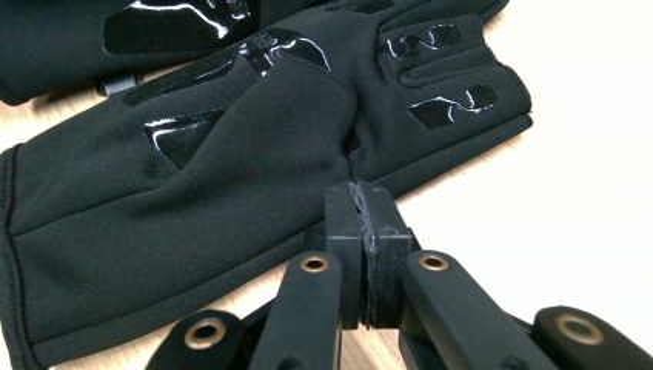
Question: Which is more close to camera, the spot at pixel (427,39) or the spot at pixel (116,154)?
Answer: Closer: the spot at pixel (116,154)

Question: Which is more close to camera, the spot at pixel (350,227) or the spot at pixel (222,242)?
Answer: Closer: the spot at pixel (350,227)

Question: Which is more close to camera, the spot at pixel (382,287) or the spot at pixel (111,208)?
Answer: Closer: the spot at pixel (382,287)

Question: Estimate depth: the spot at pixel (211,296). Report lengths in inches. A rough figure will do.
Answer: Roughly 6 in from the viewpoint.

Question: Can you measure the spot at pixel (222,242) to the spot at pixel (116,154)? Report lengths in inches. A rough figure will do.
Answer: Roughly 3 in in a straight line.

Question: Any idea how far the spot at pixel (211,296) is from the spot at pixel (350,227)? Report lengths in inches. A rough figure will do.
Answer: Estimated: 3 in.

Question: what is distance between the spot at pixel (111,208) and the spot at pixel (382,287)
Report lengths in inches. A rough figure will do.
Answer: Best guess: 5 in.

